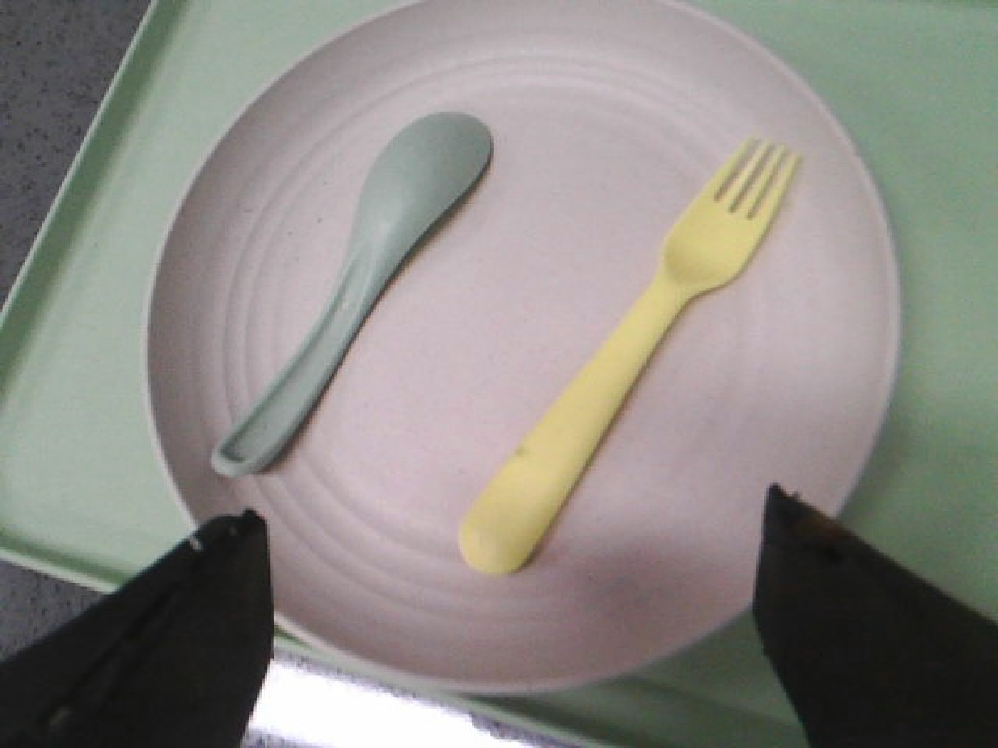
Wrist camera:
Fingers up or down in cam image for the plate at (615, 105)	up
Aim at the muted green spoon at (438, 156) image vertical direction	up
the muted green spoon at (438, 156) forward distance from tips along the tool axis	0.17 meters
the plate at (615, 105) left-right relation to gripper	right
the plate at (615, 105) offset from the jaw tips along pointing direction	0.19 meters
the muted green spoon at (438, 156) left-right relation to gripper	left
